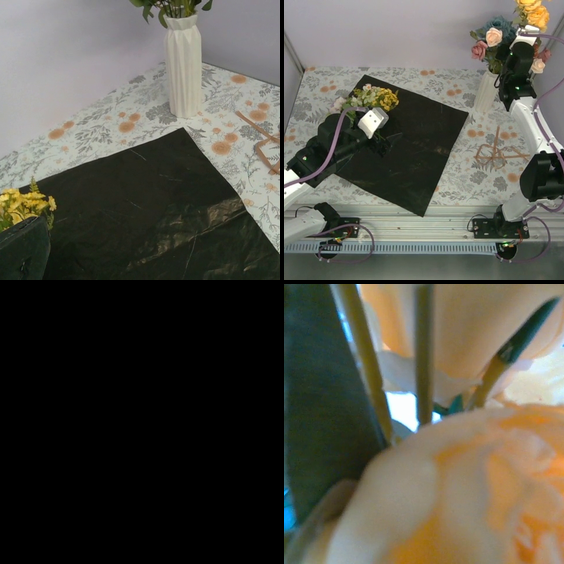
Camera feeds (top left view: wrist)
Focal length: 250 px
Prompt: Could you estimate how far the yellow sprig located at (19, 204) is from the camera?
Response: 36.5 centimetres.

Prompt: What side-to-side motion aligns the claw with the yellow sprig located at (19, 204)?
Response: 21.3 centimetres to the left or so.

